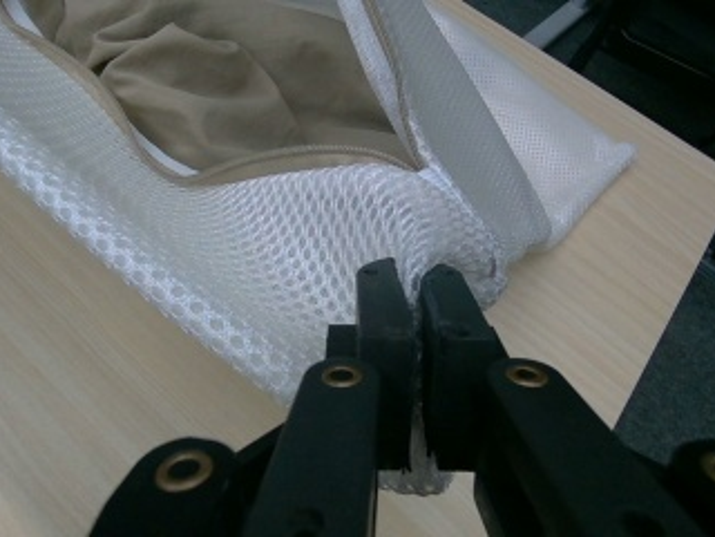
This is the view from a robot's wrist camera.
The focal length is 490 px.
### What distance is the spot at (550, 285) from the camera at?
Roughly 356 mm

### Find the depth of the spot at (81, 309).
Roughly 301 mm

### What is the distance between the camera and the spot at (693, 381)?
Roughly 1019 mm

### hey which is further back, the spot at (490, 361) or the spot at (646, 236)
The spot at (646, 236)

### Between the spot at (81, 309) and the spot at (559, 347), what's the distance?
Roughly 315 mm

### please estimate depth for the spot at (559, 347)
Roughly 335 mm

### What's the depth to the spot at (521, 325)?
Roughly 339 mm

